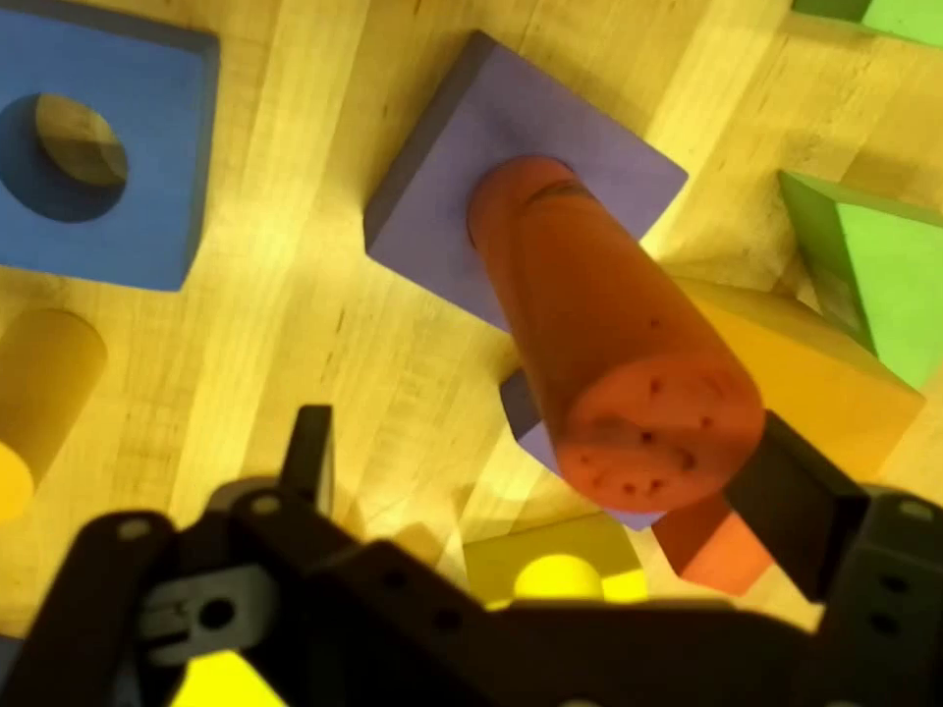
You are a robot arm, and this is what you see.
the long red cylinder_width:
1.4 inches.
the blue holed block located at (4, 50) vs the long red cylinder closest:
The long red cylinder.
